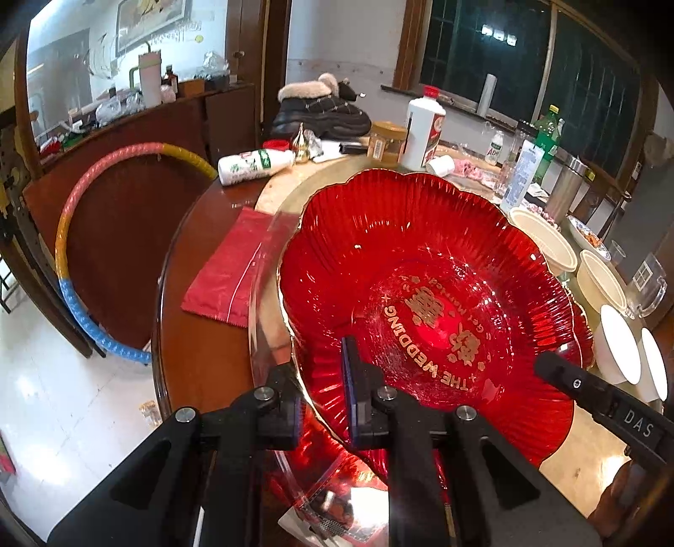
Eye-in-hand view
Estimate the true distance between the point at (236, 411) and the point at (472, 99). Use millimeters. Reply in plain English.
That's roughly 1909 mm.
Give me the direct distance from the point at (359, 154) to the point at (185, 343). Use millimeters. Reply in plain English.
I get 533 mm.
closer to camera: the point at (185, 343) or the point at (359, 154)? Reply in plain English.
The point at (185, 343) is closest.
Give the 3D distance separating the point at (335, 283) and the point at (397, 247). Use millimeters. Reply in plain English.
~58 mm
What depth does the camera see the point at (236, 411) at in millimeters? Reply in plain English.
Maybe 69 mm.
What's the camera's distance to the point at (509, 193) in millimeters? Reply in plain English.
Maybe 404 mm.
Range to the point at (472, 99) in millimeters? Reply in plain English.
It's about 1190 mm away.
